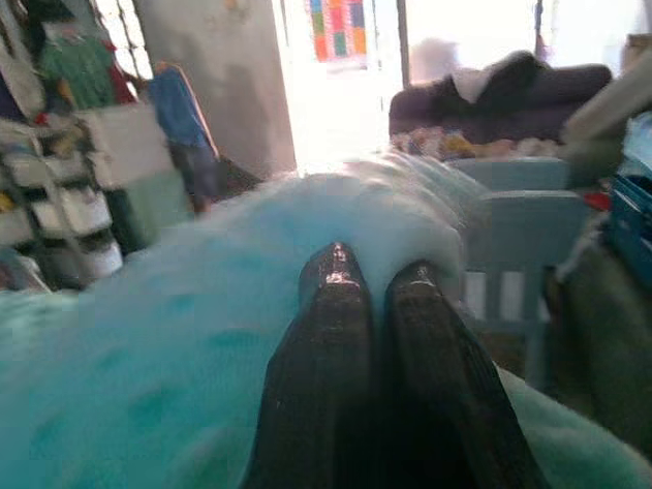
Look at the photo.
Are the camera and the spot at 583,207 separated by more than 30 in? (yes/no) yes
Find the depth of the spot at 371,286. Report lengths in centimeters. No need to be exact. 8 cm
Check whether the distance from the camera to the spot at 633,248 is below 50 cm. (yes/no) no
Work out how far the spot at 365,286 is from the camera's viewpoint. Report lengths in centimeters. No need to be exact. 7 cm
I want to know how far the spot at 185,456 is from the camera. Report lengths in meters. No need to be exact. 0.07 m
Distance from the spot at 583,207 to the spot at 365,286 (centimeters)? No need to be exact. 103 cm
